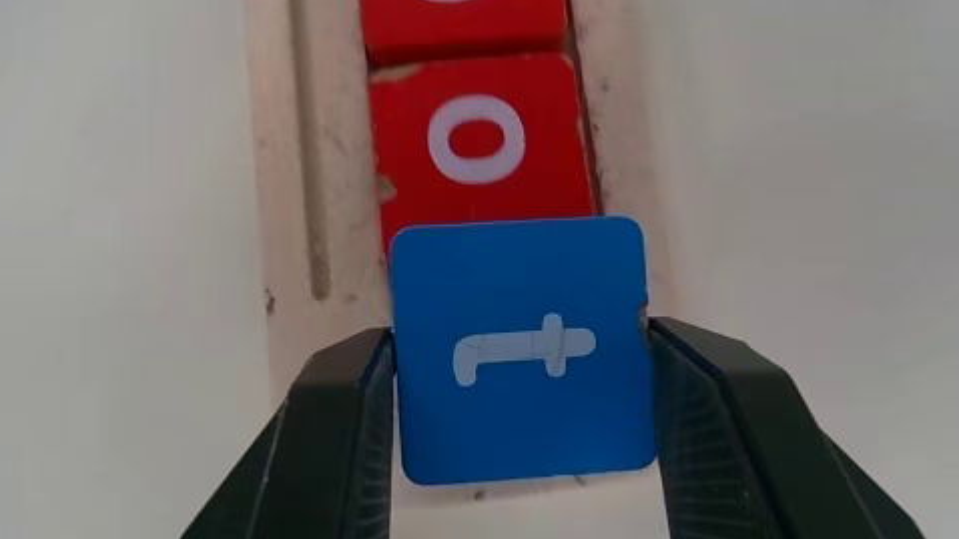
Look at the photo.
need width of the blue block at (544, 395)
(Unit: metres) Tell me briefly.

Best guess: 0.030 m.

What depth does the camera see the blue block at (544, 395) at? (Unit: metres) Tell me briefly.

Roughly 0.095 m.

